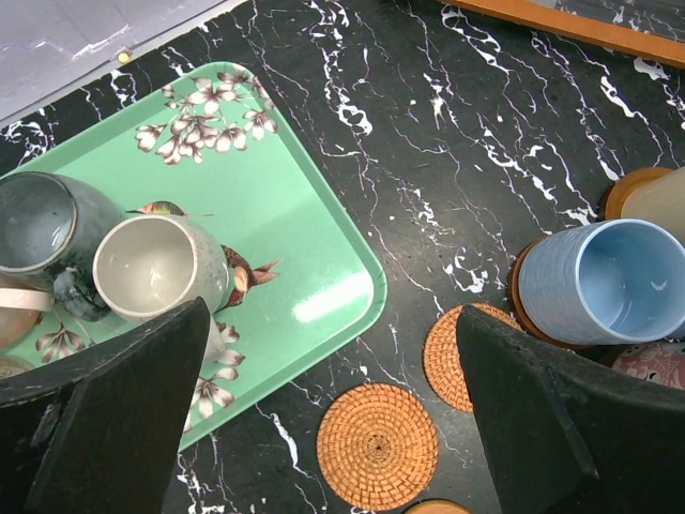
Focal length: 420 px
Prompt: distance camera point (356,317)
[inches] Return JSON.
Response: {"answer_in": 15}

Prompt: the depth at point (480,70) (inches)? Return JSON.
Response: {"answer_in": 17}

Prompt: So which is further, point (416,358) or point (134,424)? Return JSON.
Response: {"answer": "point (416,358)"}

Prompt: Depth-wise, point (637,209) or point (350,56): which comes first? Return JSON.
Response: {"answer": "point (637,209)"}

Prompt: camera to point (301,471) distance pls
[inches] Return JSON.
Response: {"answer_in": 15}

